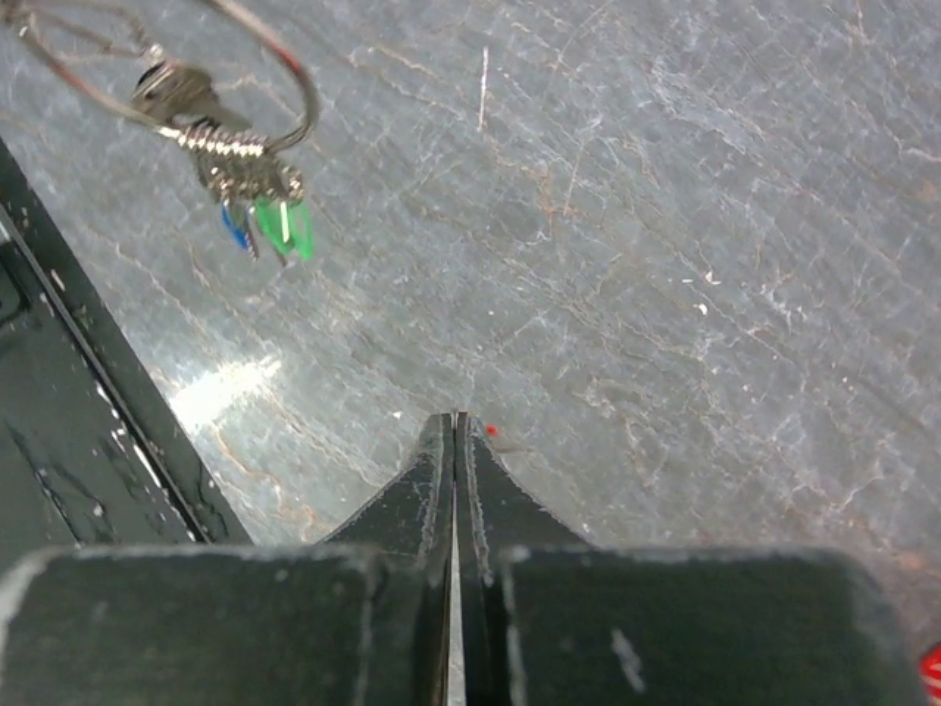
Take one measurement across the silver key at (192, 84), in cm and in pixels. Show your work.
Actual size ≈ 1.7 cm
Edge pixels: (190, 117), (194, 66)
Size in pixels = √((194 - 190)² + (117 - 66)²) = 51 px
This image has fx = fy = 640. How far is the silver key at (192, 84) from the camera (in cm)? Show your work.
Distance from the camera = focal length · actual size / size in pixels = 640 · 1.7 / 51 = 21.3 cm
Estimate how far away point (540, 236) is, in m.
0.46
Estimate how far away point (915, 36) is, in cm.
51.2
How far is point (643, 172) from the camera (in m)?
0.47
